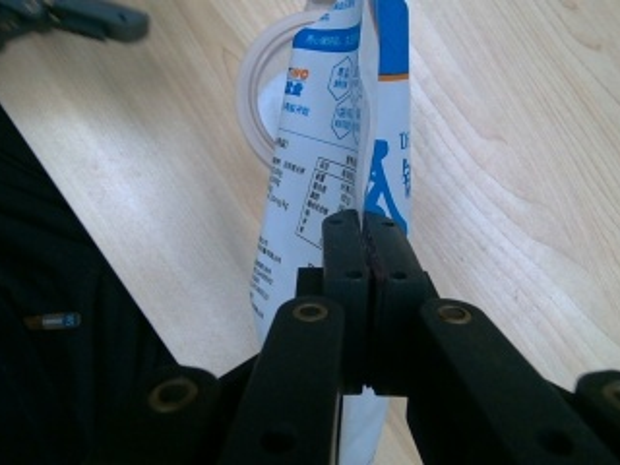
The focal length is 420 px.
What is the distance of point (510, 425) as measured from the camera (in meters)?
0.05

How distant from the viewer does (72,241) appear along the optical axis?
0.31 m

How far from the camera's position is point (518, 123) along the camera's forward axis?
0.937 ft

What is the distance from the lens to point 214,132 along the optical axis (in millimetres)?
279

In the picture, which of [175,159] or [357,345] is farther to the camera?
[175,159]

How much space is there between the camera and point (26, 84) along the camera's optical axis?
276 millimetres

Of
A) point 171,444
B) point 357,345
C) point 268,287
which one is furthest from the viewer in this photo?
point 268,287

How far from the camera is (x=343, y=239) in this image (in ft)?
0.32

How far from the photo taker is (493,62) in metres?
0.28

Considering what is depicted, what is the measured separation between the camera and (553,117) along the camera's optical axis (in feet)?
0.94

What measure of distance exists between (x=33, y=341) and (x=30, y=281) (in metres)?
0.04

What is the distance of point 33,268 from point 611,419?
1.119ft

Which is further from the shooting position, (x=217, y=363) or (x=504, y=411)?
(x=217, y=363)

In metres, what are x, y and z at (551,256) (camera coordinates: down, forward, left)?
(0.017, 0.287, -0.168)

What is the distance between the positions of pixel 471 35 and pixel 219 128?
18.3 centimetres

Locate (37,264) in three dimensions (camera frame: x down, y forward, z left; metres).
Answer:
(0.023, 0.302, 0.192)

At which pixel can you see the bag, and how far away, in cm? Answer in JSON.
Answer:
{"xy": [340, 124], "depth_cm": 14.2}

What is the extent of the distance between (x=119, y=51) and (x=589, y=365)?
0.39 metres
